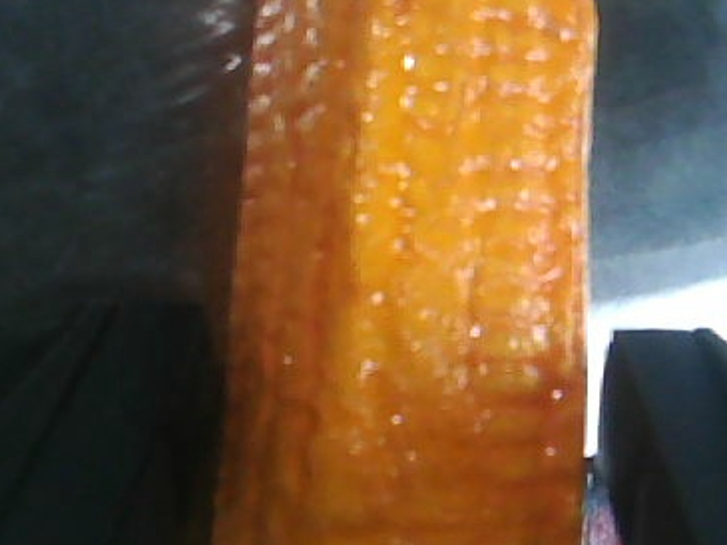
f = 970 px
[request] Camera-to-point at (419, 249) range (m)? Roughly is fine.
[reply] 0.10 meters
[request] How far away does the point at (190, 440) sit from the point where this was shot (m)? Roughly is fine.
[reply] 0.11 meters
[request] Looking at this photo, what's the depth of the point at (134, 160) (m)? Roughly is fine.
[reply] 0.13 meters
[request] How far is the point at (672, 180) from me, looking through this camera (m)? Roughly is fine.
[reply] 0.16 meters
[request] What's the distance from my viewpoint to the point at (347, 518) (m)? Roughly is fine.
[reply] 0.10 meters
[request] For this image, determine the depth of the point at (518, 148). (Unit: m) Roughly is fine.
[reply] 0.11 meters
[request] Find the distance between the point at (281, 508) and the camera. (Unit: m) Roughly is fine.
[reply] 0.10 meters
